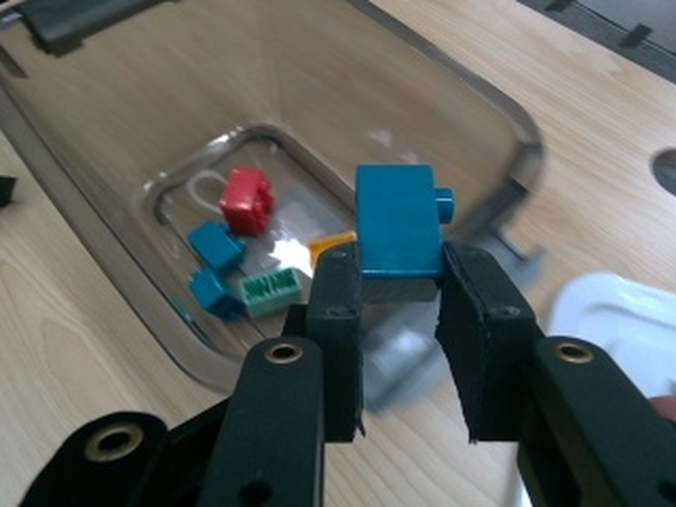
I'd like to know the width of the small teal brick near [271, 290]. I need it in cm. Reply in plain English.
To grasp the small teal brick near [271, 290], the gripper must open about 3.3 cm.
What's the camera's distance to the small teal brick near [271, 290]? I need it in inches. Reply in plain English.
The estimated depth of the small teal brick near [271, 290] from the camera is 10.2 in.
